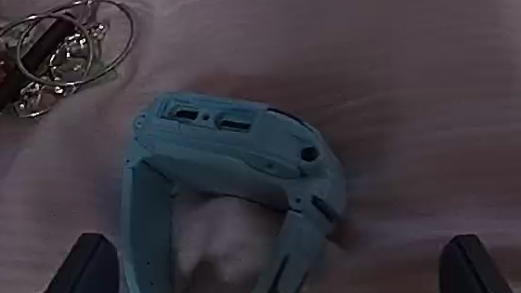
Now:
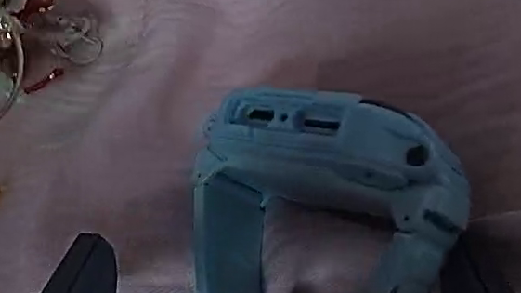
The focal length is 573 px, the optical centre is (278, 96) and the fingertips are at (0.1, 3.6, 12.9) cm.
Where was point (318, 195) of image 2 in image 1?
[226, 181]
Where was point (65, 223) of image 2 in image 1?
[7, 196]
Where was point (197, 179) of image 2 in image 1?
[125, 164]
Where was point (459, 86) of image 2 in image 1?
[344, 100]
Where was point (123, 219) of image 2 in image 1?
[58, 196]
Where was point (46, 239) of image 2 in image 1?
out of view
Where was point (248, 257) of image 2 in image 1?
[161, 230]
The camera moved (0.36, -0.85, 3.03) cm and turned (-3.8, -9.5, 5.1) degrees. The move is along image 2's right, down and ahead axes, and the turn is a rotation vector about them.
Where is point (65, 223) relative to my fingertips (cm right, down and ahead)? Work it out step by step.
In image 1: (7, 196)
Lens distortion: too large to triangulate
Estimated depth ~ 13.6 cm
Right of the camera ~ -5.4 cm
Down from the camera ~ 3.2 cm
From the fingertips = (right, down, depth) - fingertips = (-5.4, 3.2, 13.6) - (0.1, 3.6, 12.9) = (-5.5, -0.4, 0.7) cm
Between the fingers? no
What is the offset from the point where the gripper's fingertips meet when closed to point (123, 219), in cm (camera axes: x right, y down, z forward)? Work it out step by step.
In image 1: (58, 196)
Lens distortion: large, but it has little effect on this depth
With the camera's turn undone = (58, 196) rotated by (3.8, 9.5, -5.1) degrees = (170, 167)
Shift in y = 167 - 219 = -52 px
Pixels from centre = 167 - 96 = 71 px
Depth = (focal length * move down - pixels from centre * move ahead) / shift = (573 * (-0.85) - 71 * 3.03) / (-52) = (-487.05 - 215.13) / (-52) = -702.18 / (-52) = 13.5 cm
Right of the camera ~ -3.8 cm
Down from the camera ~ 3.0 cm
From the fingertips = (right, down, depth) - fingertips = (-3.8, 3.0, 13.5) - (0.1, 3.6, 12.9) = (-3.9, -0.6, 0.6) cm
Between the fingers? maybe
